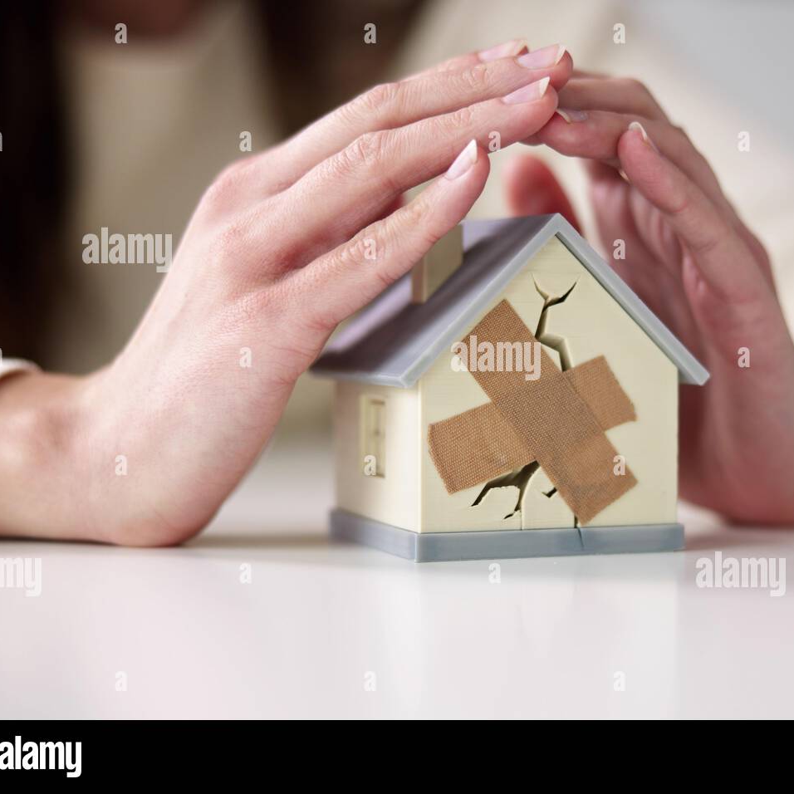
Q: Width across the small house model, please. Measure in inches. Round it.
A: 4
Q: Tell me how long the gray house base is, end to end. Measure in inches. Round it.
A: 4
Q: depth from camera for the gray house roof
Measure in inches. Round it.
A: 20
Q: How far away does the gray house base sit from the point where this was shot in inches? Round it.
A: 20
